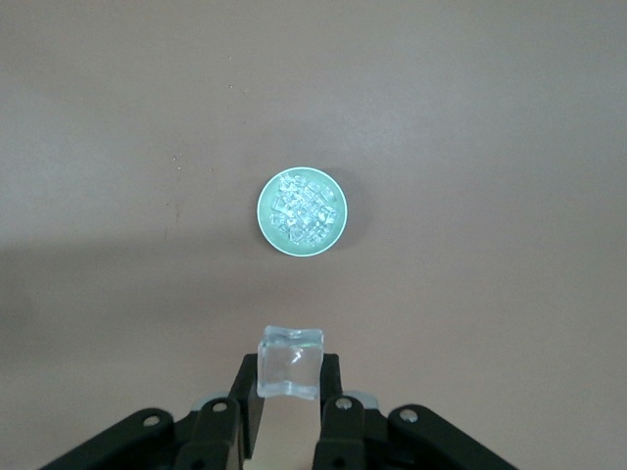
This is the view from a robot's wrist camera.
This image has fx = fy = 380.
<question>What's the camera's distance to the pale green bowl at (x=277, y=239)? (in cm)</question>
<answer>59.7</answer>
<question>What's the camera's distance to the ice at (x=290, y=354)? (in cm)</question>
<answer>14.3</answer>
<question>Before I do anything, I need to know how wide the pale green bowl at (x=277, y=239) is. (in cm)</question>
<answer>13.9</answer>
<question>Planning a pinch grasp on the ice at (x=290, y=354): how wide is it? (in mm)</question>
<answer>24</answer>
